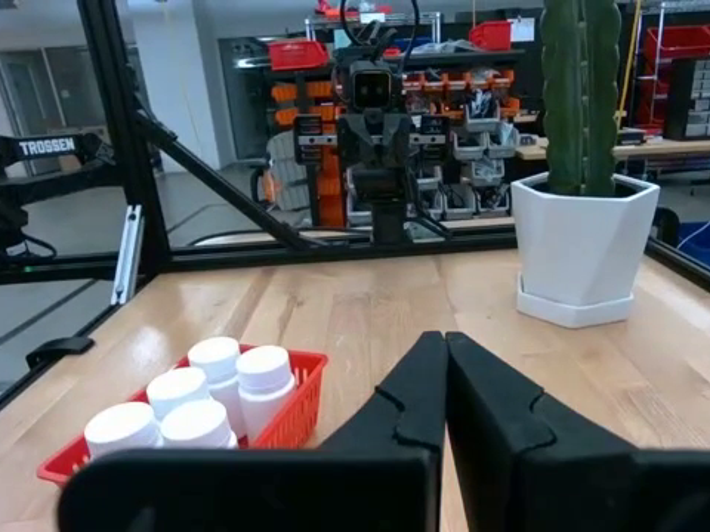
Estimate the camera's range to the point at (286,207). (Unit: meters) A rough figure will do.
Approx. 2.76 m.

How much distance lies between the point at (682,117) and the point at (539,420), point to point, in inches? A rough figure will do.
Approx. 107 in.

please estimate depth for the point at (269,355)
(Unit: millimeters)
Approx. 343 mm.

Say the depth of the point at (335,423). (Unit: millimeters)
Approx. 376 mm.

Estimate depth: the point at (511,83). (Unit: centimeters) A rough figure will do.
Approx. 219 cm.

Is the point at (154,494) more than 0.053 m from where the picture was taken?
No.

